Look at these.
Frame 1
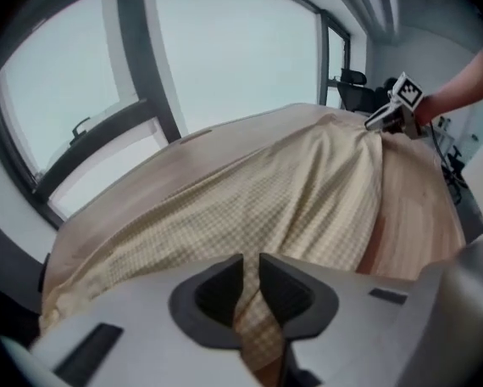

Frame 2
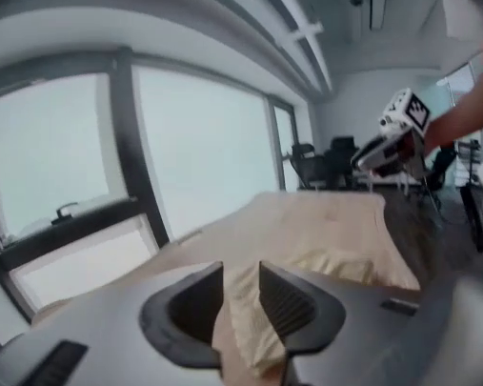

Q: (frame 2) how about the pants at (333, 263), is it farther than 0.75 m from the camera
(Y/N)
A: N
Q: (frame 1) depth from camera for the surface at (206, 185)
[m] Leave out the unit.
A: 0.194
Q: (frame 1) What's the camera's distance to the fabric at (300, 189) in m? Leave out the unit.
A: 0.163
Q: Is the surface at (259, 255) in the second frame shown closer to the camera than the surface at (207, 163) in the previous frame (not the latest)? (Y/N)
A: N
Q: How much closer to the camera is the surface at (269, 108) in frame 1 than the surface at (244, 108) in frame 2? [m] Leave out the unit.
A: 0.486
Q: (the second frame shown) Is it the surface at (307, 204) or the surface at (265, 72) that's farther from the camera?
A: surface at (265, 72)
